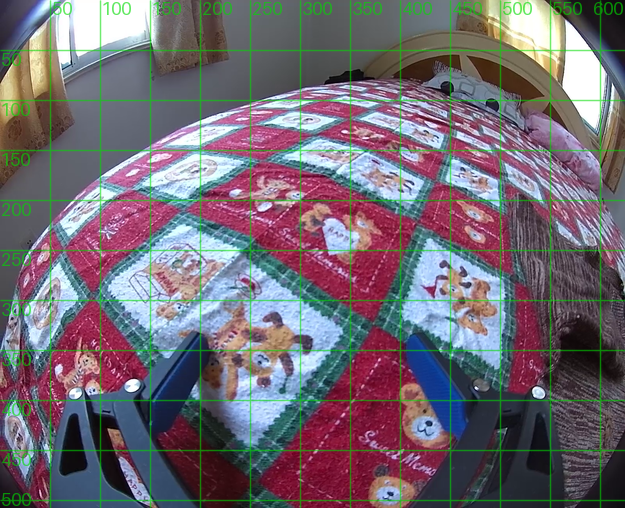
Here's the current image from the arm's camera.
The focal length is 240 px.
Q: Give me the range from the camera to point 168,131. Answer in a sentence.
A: The camera is 88.9 cm from point 168,131.
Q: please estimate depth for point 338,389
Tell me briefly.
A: Looks like 9.5 cm.
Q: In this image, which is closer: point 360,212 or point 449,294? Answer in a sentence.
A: Point 449,294 is nearer.
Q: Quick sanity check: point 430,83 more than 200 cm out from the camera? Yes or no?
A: No
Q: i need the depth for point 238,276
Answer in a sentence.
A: Point 238,276 sits about 13.0 cm away.
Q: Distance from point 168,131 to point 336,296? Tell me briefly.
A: About 122.0 cm, straight-line.
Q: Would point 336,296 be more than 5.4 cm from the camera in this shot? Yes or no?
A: Yes
